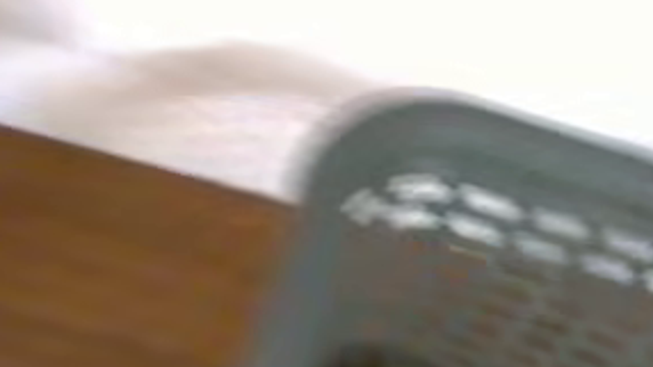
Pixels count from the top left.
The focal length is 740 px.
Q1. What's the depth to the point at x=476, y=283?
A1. 427 millimeters

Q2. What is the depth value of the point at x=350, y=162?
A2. 324 millimeters

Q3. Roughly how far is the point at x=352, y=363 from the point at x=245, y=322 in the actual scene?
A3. 95 millimeters

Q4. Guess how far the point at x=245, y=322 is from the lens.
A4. 569 millimeters

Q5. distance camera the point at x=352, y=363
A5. 525 millimeters

